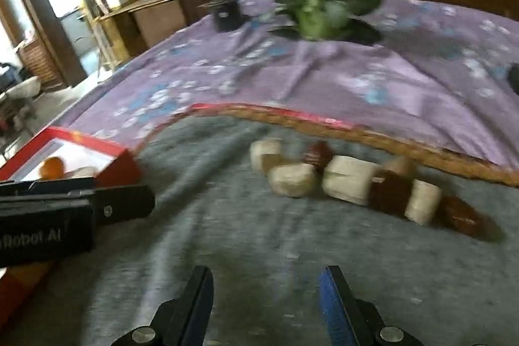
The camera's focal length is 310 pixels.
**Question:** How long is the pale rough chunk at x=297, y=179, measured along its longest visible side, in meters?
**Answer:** Around 0.032 m.

